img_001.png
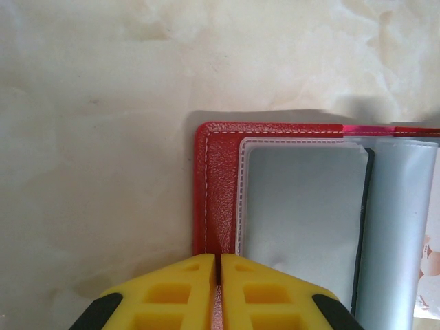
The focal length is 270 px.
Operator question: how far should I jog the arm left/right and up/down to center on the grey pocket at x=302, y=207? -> right by 32 millimetres, up by 14 millimetres
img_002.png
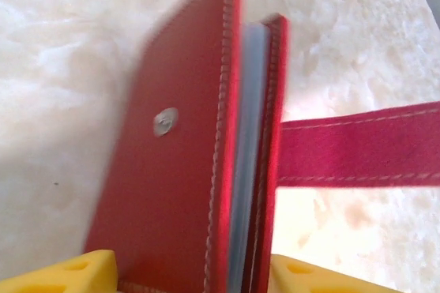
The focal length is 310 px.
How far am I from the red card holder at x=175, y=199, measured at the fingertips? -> 22 millimetres
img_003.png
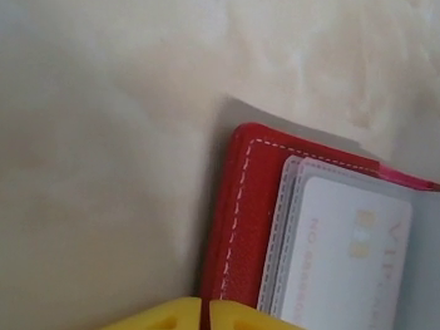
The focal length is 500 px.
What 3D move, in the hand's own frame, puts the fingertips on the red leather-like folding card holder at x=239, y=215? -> right by 7 millimetres, up by 18 millimetres, forward by 10 millimetres
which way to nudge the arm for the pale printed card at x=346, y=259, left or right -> right
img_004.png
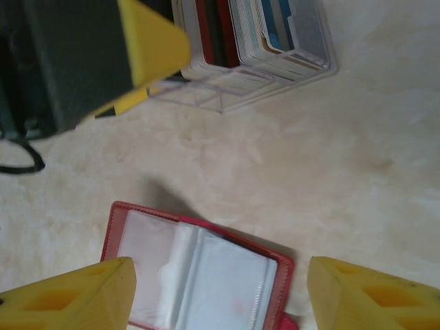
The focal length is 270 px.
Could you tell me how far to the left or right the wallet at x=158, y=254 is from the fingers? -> left by 52 millimetres
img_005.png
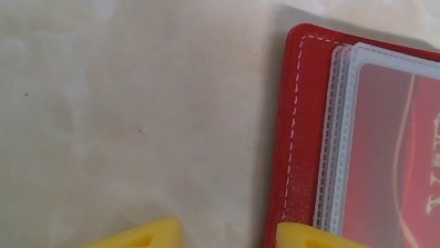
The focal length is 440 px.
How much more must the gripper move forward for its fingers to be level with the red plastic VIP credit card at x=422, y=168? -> 31 millimetres
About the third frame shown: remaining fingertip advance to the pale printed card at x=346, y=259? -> 21 millimetres
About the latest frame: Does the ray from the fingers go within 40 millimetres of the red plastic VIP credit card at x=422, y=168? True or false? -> false
